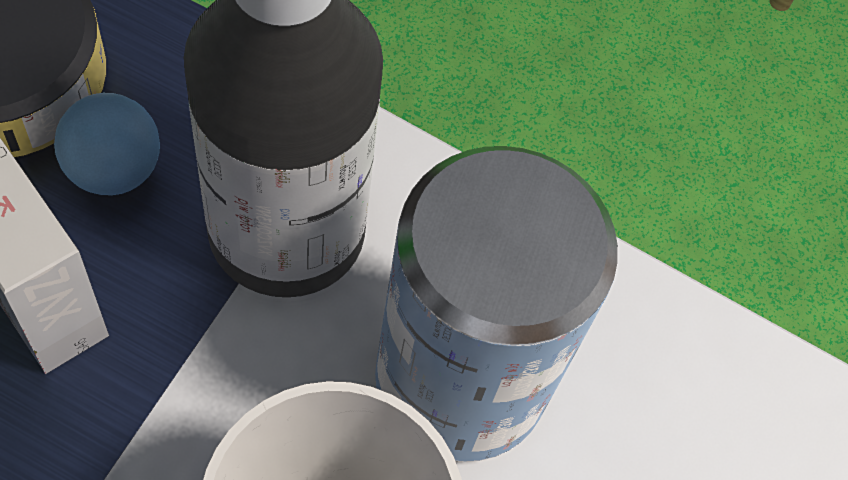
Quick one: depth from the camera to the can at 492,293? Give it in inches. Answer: 14 inches
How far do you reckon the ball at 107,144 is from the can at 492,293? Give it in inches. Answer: 7 inches
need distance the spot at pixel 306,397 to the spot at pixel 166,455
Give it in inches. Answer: 4 inches
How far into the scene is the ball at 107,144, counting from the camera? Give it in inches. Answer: 18 inches
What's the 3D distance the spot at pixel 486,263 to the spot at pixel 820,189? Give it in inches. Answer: 47 inches
